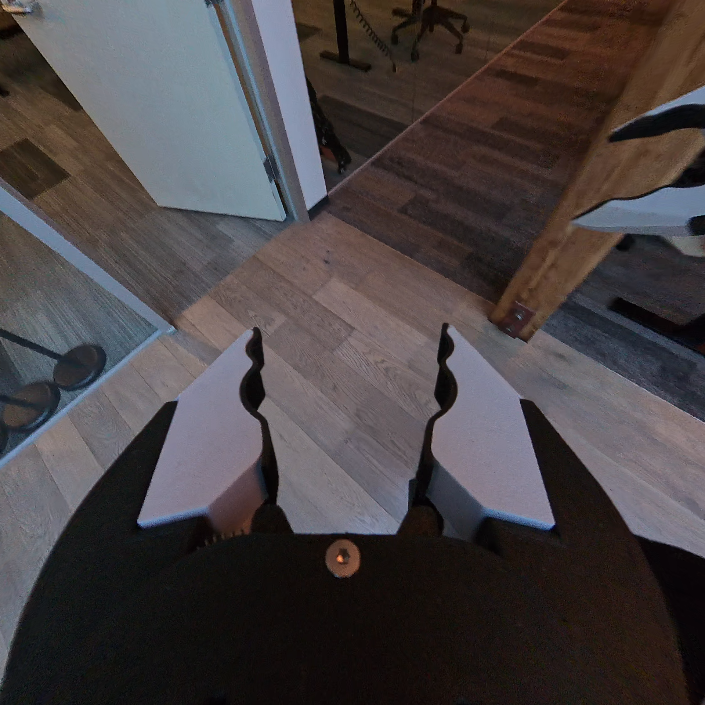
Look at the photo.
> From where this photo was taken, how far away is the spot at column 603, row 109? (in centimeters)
195.3
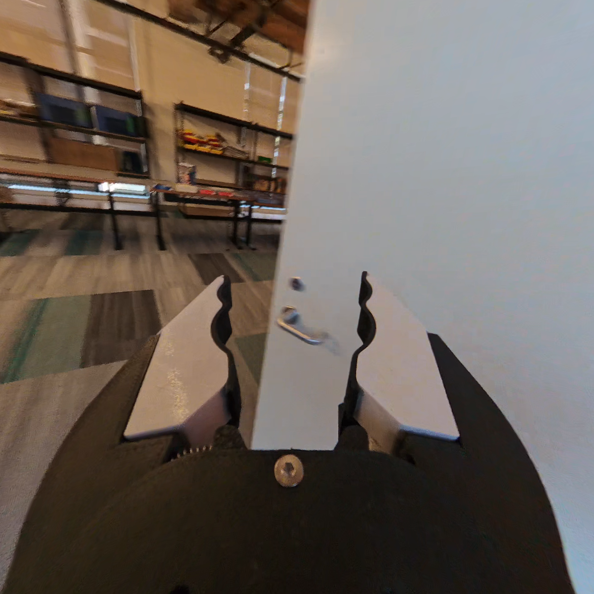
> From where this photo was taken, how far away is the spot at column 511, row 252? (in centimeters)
39.4
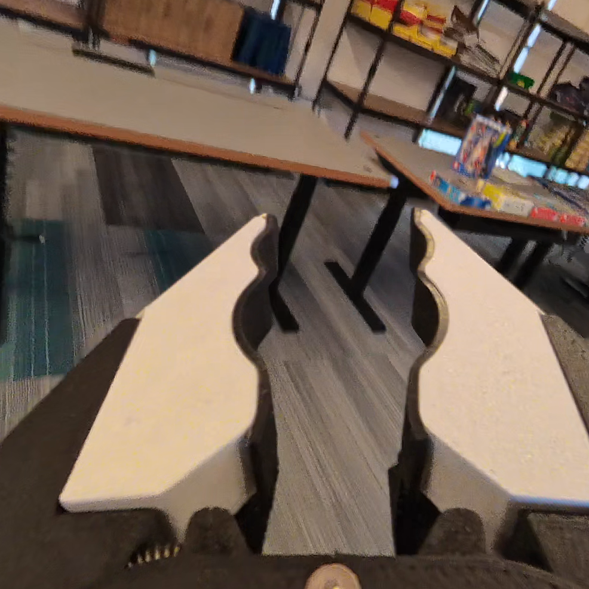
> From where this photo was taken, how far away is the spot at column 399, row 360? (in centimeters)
212.6
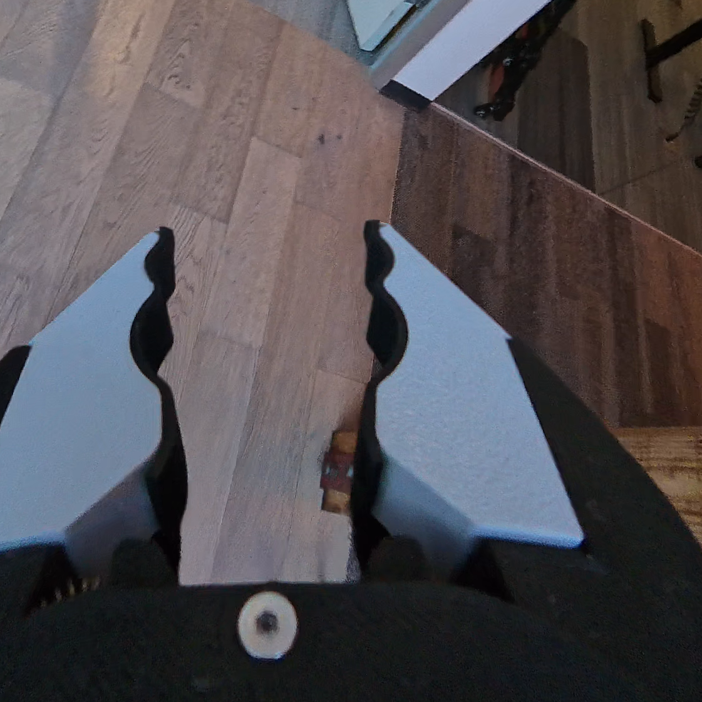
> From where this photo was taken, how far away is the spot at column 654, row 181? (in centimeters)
250.3
